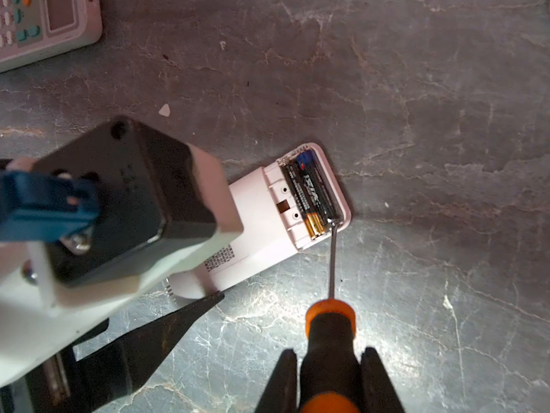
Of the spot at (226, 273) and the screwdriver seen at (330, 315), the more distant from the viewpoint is the spot at (226, 273).
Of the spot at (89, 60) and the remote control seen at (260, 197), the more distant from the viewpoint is the spot at (89, 60).
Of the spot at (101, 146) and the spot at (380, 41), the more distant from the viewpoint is the spot at (380, 41).
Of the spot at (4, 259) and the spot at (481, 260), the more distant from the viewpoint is the spot at (481, 260).
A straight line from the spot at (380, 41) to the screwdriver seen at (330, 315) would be 15.4 centimetres long.
